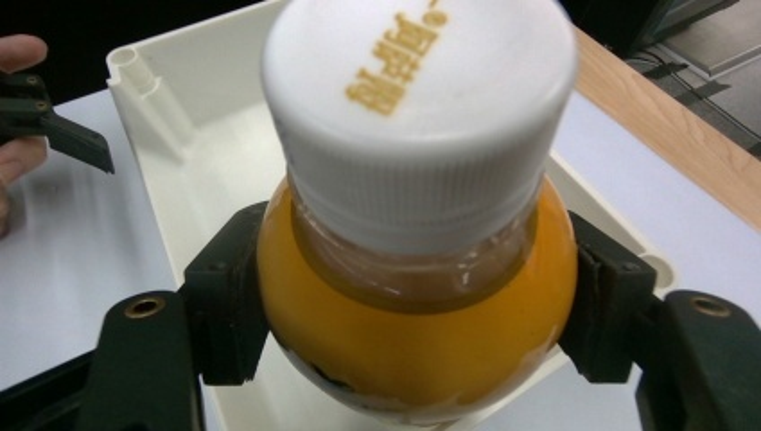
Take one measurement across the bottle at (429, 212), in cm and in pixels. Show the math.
Actual size ≈ 6.0 cm
Edges: (268, 212), (566, 212)
Size in the image = 566 − 268 = 298 px
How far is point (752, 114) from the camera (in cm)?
117.1
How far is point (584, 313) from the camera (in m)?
0.079
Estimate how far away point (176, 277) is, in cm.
22.7
